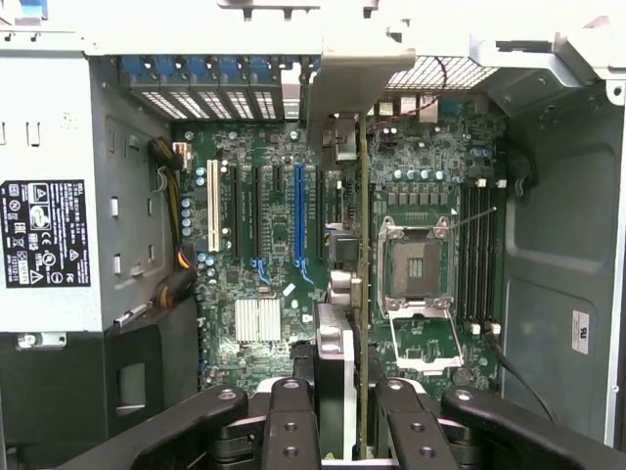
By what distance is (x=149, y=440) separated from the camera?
81 mm

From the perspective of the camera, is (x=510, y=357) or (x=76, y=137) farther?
(x=510, y=357)

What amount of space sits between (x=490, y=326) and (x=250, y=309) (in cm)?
23.6

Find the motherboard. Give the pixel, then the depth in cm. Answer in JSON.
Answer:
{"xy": [265, 158], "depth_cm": 37.3}

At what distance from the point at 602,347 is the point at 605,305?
0.03m

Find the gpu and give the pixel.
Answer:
(362,246)

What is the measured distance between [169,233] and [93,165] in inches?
5.59

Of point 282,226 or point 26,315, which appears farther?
point 282,226

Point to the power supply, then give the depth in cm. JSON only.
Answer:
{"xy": [49, 216], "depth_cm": 22.7}

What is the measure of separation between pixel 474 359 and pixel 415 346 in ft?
0.21

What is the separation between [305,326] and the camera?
38.5 cm

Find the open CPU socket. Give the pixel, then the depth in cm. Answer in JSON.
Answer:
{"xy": [416, 262], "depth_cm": 38.4}

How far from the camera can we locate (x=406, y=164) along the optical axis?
37.8 centimetres

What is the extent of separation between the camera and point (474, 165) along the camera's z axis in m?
0.38

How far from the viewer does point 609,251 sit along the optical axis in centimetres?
24.9

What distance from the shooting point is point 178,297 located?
0.32 m

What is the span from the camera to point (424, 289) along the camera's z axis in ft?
1.27

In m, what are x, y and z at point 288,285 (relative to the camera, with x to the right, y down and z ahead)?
(-0.024, 0.045, 0.382)

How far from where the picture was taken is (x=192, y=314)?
0.35 m

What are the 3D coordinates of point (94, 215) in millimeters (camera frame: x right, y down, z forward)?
(-130, -14, 229)
